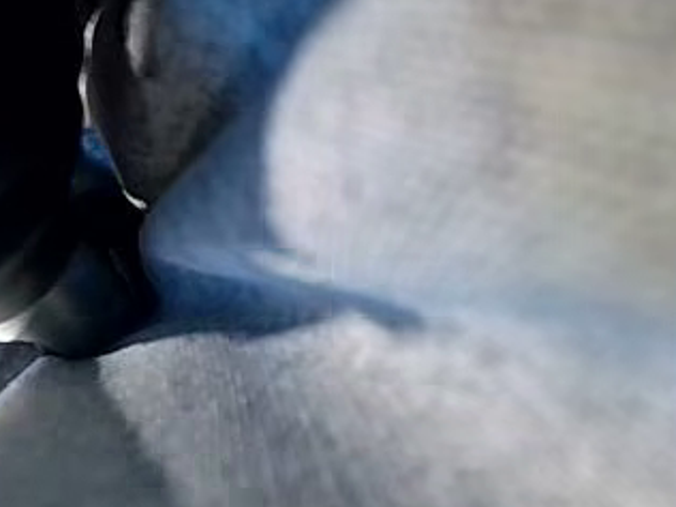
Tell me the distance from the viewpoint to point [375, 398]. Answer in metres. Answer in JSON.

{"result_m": 0.072}

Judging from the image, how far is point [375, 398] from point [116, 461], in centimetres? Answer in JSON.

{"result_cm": 2.9}

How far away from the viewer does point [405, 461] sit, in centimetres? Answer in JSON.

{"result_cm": 6.6}

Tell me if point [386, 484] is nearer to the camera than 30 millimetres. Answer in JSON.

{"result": false}

